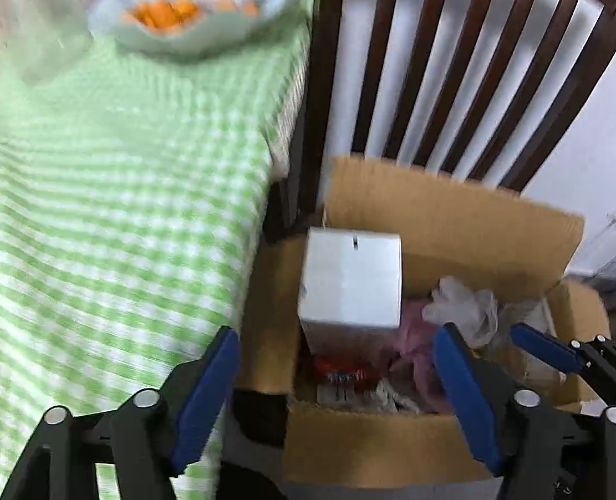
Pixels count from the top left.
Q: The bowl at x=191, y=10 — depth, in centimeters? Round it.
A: 26 centimeters
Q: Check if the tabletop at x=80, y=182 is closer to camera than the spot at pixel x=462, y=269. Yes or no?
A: Yes
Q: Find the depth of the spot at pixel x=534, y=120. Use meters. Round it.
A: 0.41 meters
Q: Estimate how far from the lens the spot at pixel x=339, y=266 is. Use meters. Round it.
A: 0.24 meters
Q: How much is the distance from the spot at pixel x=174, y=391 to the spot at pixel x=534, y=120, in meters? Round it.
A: 0.55 meters
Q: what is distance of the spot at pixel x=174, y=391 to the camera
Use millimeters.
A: 78 millimeters
